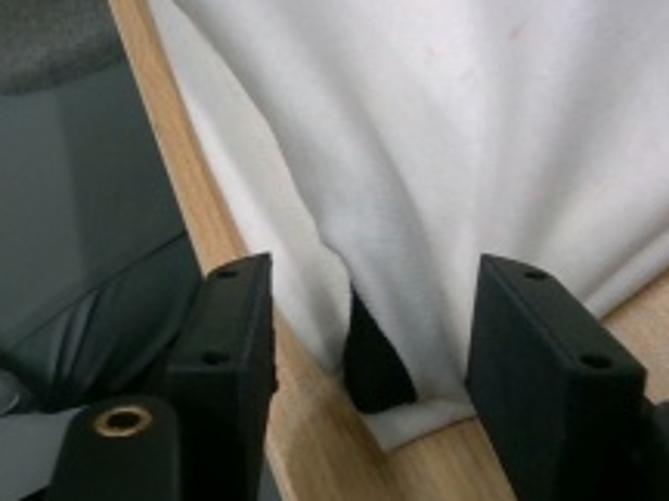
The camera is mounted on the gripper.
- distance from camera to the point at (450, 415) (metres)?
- Approximately 0.113 metres
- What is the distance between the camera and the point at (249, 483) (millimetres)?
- Approximately 73 millimetres
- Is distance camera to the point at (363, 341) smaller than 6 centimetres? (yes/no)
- No
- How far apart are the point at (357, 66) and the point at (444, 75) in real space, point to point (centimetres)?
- Approximately 1.9 centimetres
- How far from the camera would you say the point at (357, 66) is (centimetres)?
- Approximately 14.9 centimetres
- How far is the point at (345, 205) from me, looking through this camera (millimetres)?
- Approximately 121 millimetres
